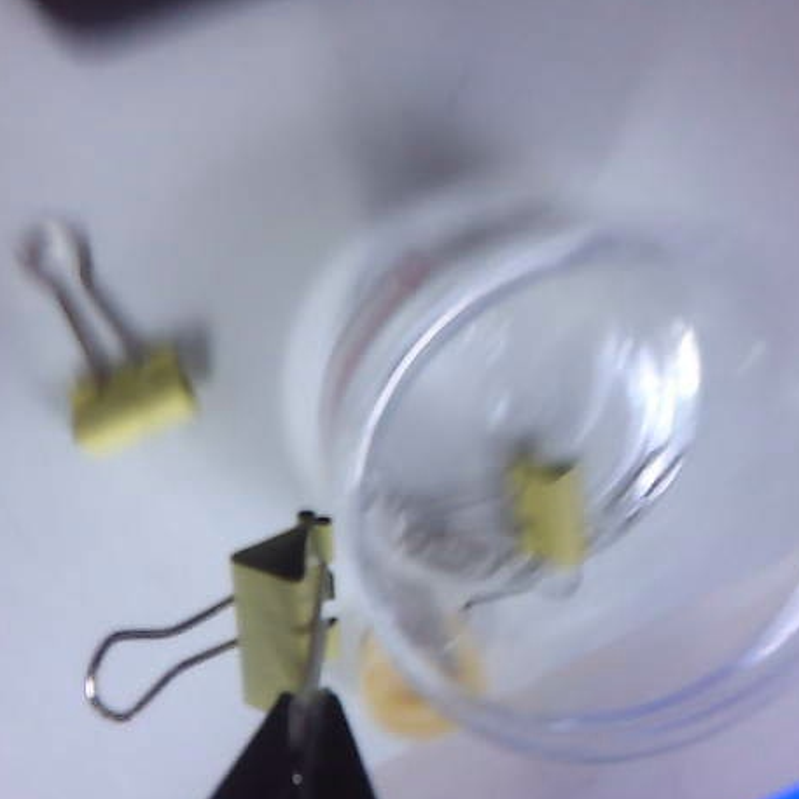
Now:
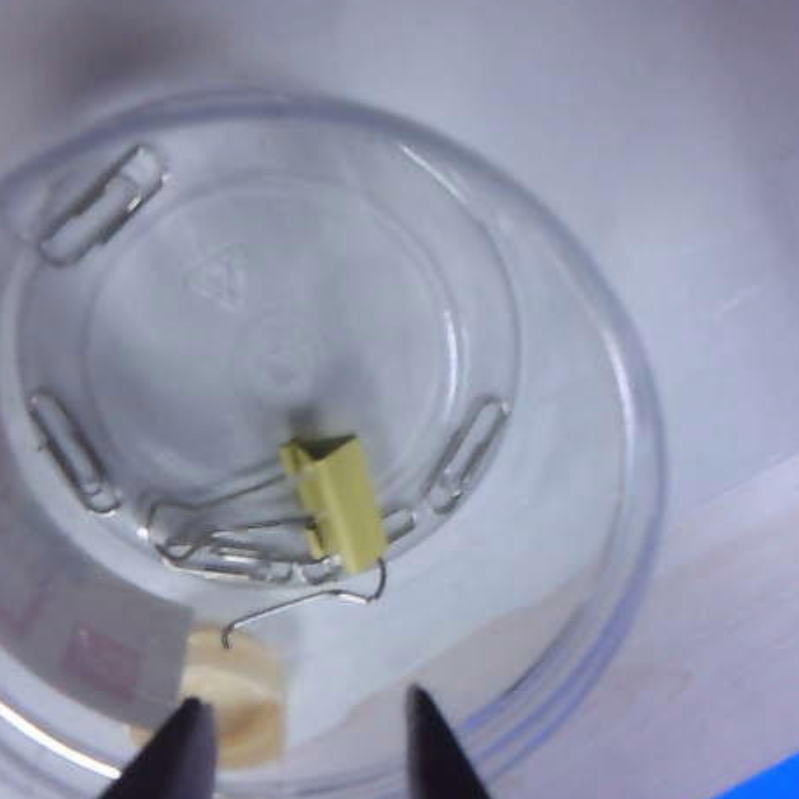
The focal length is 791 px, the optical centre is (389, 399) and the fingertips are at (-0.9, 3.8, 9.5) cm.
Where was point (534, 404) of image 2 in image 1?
[688, 461]
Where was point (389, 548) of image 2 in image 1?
[584, 551]
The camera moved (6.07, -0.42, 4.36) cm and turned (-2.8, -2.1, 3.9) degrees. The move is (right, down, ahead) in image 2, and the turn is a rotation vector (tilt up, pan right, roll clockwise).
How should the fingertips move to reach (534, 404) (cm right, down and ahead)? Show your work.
Same point in image 1: (688, 461)
Lens distortion: small
Corrected for the turn = (688, 461) rotated by (2.8, 2.1, -3.9) degrees = (723, 401)
Parallax in x = 723 - 534 = 189 px
Pixels from centre = 723 - 389 = 334 px
Depth = (focal length * move right - pixels from centre * move ahead) / parallax = (791 * 6.07 - 334 * 4.36) / 189 = (4801.37 - 1456.24) / 189 = 3345.13 / 189 = 17.7 cm
Right of the camera = (x - centre x) * depth / focal length = (534 - 389) * 17.7 / 791 = 3.2 cm
Down from the camera = (y - centre y) * depth / focal length = (404 - 399) * 17.7 / 791 = 0.1 cm
Offset = (right, down, depth) - fingertips = (3.2, 0.1, 17.7) - (-0.9, 3.8, 9.5) = (4.1, -3.7, 8.2) cm
Between the fingers? no
